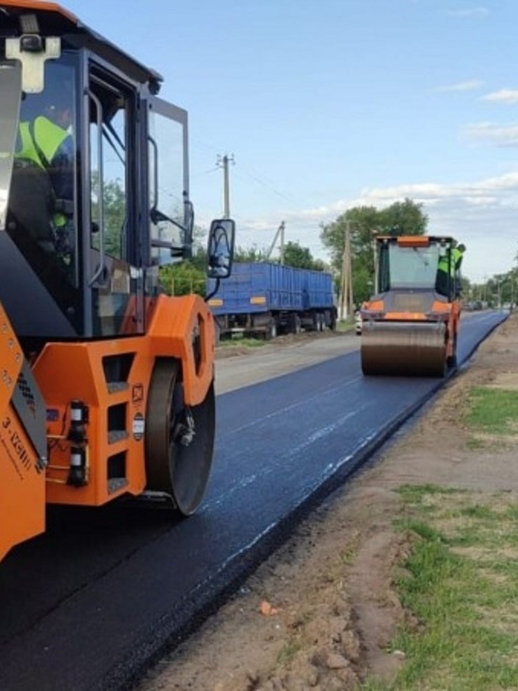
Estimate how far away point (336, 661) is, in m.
3.896
